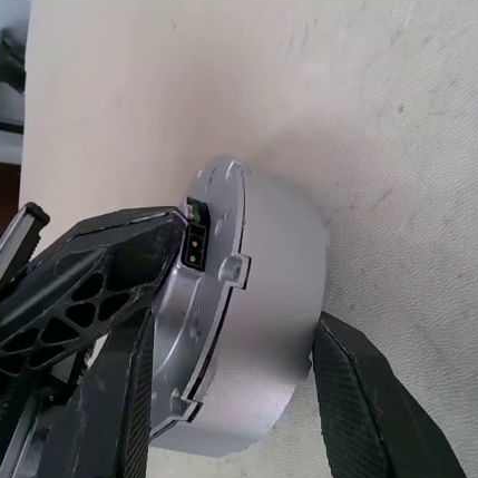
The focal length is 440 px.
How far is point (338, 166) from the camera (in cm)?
12.4
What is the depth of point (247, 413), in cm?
10.0
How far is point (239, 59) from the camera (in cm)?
16.9
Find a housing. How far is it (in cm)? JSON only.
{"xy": [271, 283], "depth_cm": 9.9}
